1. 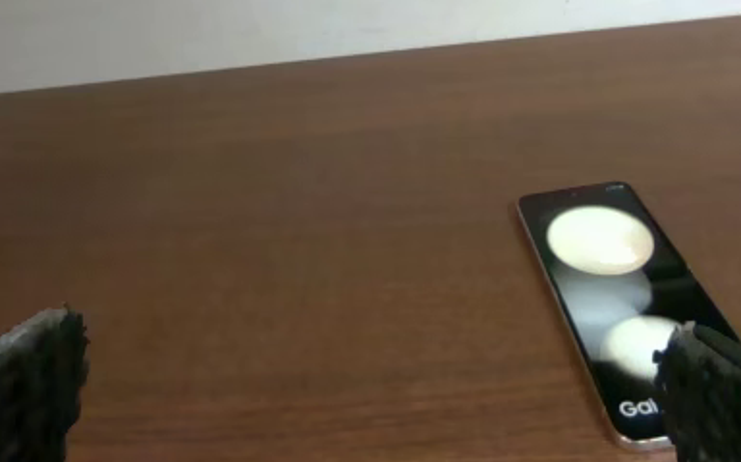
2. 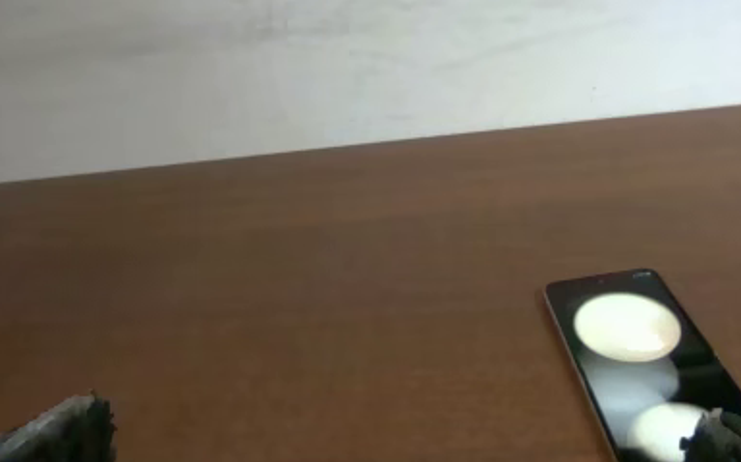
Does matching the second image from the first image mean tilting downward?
no

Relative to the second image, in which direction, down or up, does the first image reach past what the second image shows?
down

